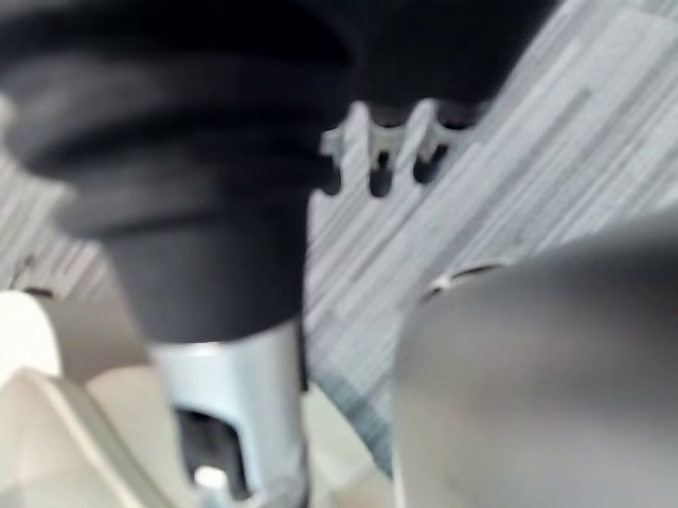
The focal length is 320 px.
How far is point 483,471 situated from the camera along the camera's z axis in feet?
0.242

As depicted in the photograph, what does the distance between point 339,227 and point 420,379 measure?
589 millimetres

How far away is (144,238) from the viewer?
0.052 meters

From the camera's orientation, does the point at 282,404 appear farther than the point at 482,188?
No

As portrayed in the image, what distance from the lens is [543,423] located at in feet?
0.207

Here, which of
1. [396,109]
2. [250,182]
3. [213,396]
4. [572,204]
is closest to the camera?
[250,182]

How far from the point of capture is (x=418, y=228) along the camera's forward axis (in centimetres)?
59.5

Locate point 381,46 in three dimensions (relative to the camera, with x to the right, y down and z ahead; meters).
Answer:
(0.011, -0.046, 0.066)

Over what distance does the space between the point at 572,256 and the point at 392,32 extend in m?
0.062

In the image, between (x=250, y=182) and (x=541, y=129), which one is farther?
(x=541, y=129)

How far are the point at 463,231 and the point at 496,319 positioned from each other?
529 millimetres

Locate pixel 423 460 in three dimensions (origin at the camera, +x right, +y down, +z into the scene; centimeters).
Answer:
(2.8, 5.9, 9.6)

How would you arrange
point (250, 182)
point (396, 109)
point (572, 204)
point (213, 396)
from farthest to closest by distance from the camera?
point (572, 204), point (396, 109), point (213, 396), point (250, 182)

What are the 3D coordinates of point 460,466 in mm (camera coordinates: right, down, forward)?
(33, 51, 81)

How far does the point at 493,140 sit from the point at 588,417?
617mm

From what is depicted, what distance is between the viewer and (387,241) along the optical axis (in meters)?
0.618

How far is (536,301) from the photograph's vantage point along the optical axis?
0.201 feet

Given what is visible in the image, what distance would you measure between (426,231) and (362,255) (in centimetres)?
12.9

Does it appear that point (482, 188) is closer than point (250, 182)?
No

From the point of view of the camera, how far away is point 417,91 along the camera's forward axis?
0.092 metres

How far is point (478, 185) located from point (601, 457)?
0.576m

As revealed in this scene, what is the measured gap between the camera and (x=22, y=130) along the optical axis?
44 mm

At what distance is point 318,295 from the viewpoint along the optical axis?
655 mm
